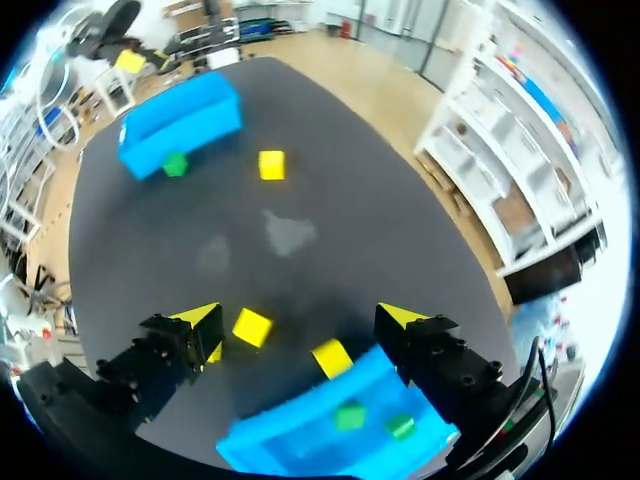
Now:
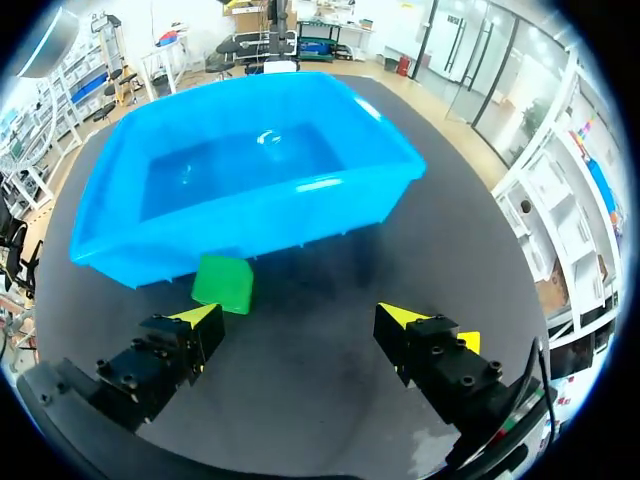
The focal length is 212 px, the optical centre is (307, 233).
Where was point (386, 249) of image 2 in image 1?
[242, 137]
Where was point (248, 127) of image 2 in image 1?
[188, 109]
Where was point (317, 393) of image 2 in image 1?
[210, 188]
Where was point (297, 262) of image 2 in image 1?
[205, 150]
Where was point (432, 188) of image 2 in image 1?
[279, 109]
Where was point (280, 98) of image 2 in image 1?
[200, 91]
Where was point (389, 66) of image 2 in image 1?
[332, 32]
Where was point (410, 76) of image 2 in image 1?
[354, 37]
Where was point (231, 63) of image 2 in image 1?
[179, 61]
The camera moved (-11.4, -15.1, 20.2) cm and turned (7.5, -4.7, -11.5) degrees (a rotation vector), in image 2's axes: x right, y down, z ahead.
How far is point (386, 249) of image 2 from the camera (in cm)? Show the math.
In image 1: (242, 137)
Lens distortion: too large to triangulate
Depth by eye ≈ 15.6 cm
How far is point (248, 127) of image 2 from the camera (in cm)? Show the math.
In image 1: (188, 109)
Lens distortion: too large to triangulate
Depth by eye ≈ 21.7 cm
